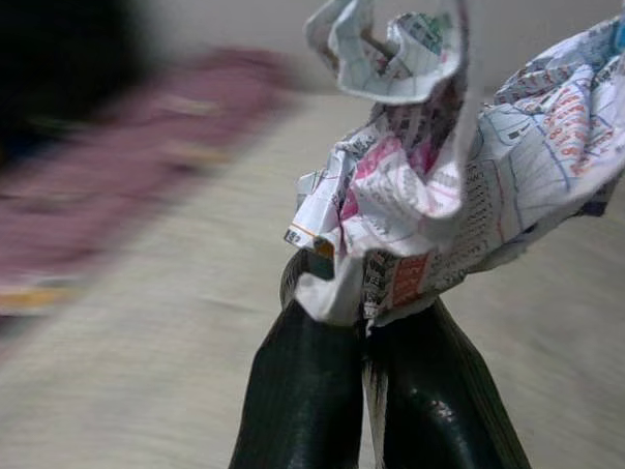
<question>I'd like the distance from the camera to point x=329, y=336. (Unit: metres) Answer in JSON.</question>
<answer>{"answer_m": 0.062}</answer>
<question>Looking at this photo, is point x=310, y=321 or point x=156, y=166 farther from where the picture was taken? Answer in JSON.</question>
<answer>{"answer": "point x=156, y=166"}</answer>
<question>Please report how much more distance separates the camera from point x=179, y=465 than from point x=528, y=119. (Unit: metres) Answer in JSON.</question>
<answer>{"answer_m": 0.323}</answer>
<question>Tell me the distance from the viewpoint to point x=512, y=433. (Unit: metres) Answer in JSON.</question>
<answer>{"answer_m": 0.060}</answer>
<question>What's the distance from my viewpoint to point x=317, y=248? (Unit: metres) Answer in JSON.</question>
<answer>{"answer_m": 0.067}</answer>
